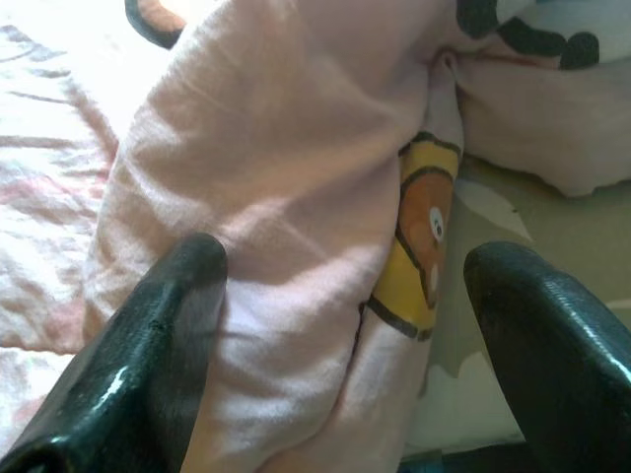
camera proximity pixel 260,423 vs pixel 502,70	pixel 260,423
pixel 408,101 ↔ pixel 502,70 distance (mm)	40
Euclidean pixel 430,251–pixel 346,166 (mm)	44
pixel 430,251 or pixel 141,138 farther away	pixel 430,251
lens-to-pixel 346,166 distance (mm)	109
camera range to pixel 398,292 (mm)	123
pixel 408,101 depth value (mm)	118
